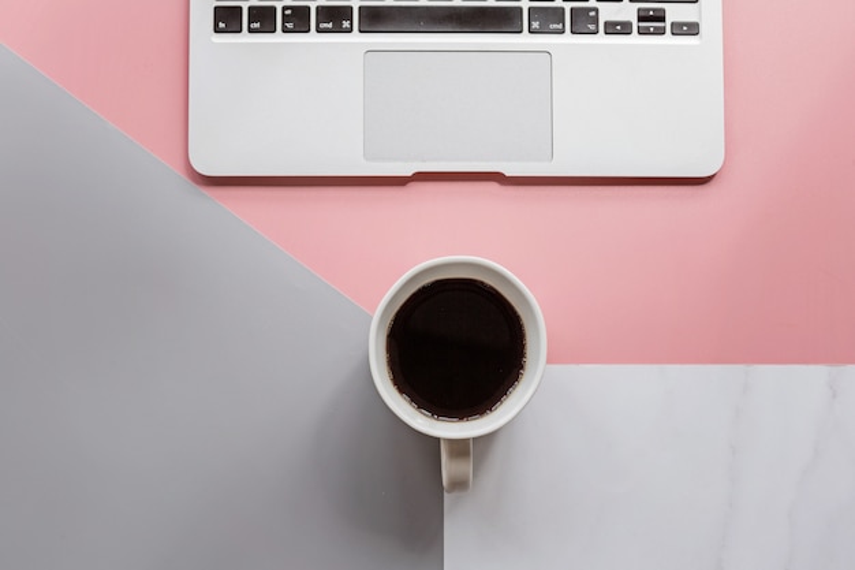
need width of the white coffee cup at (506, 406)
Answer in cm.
about 9.1 centimeters
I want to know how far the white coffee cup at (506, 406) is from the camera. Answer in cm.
about 60.6 centimeters
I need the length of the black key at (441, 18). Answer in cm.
about 9.1 centimeters
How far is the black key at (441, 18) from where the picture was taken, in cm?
about 66.0 centimeters
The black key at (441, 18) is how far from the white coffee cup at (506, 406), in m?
about 0.220 meters
